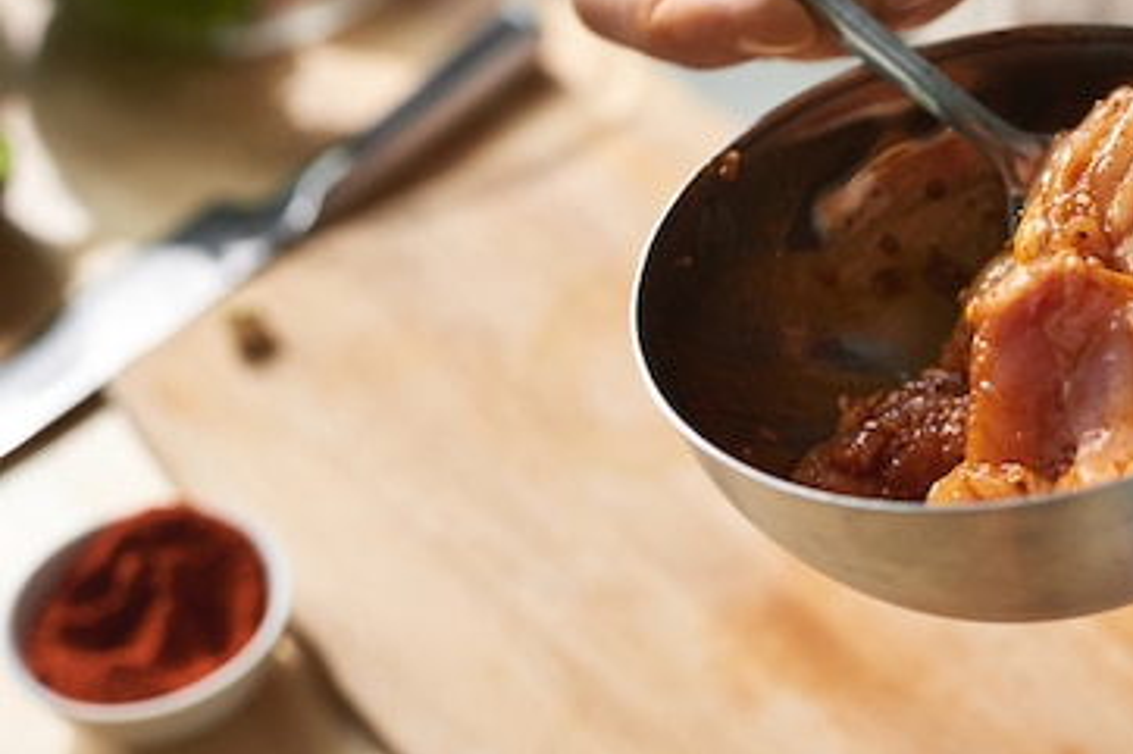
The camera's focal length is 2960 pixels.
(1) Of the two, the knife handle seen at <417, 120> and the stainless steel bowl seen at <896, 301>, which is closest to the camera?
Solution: stainless steel bowl
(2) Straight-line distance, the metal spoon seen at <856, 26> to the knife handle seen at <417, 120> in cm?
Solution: 21.0
